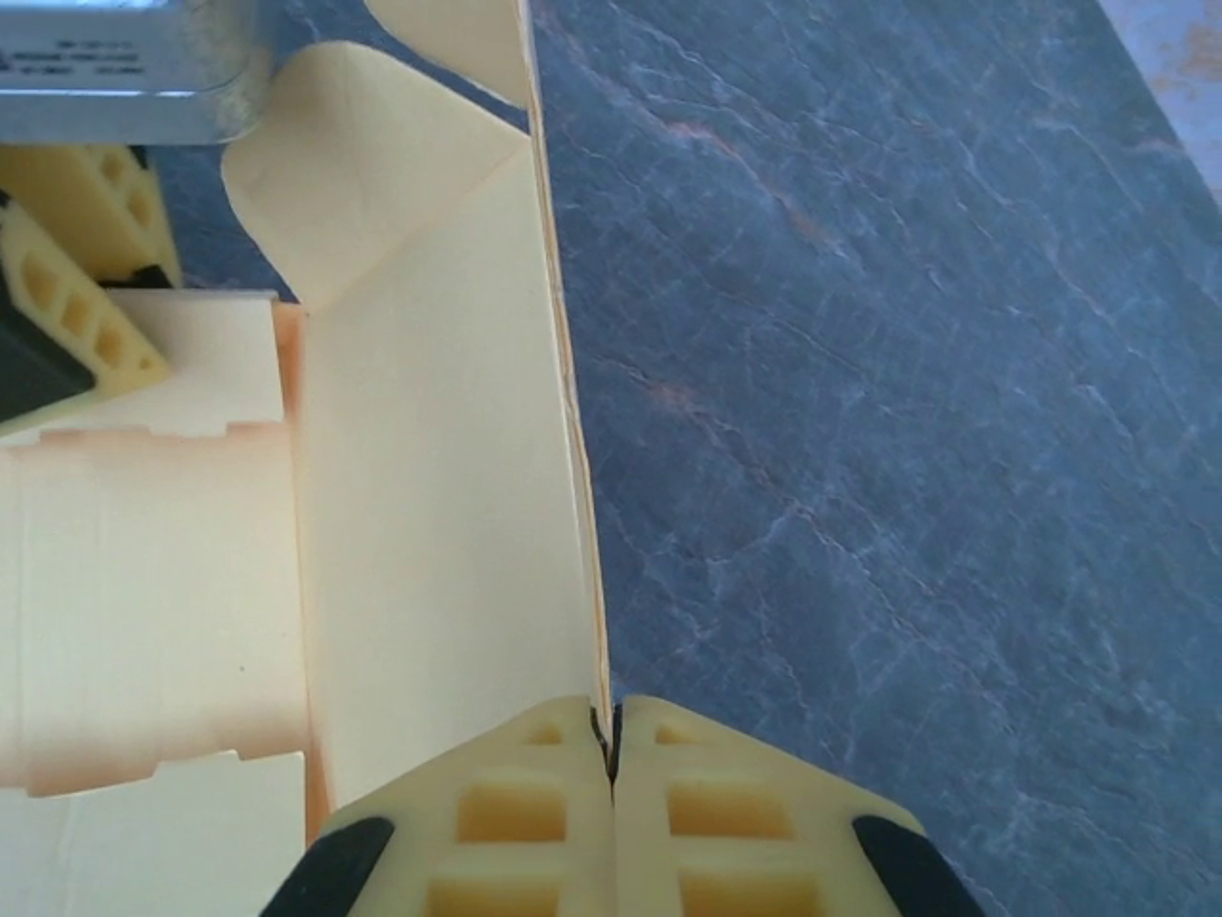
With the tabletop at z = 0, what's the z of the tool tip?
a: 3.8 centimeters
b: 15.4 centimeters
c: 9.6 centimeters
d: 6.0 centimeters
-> b
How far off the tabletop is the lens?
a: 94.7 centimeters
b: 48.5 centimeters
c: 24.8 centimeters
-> c
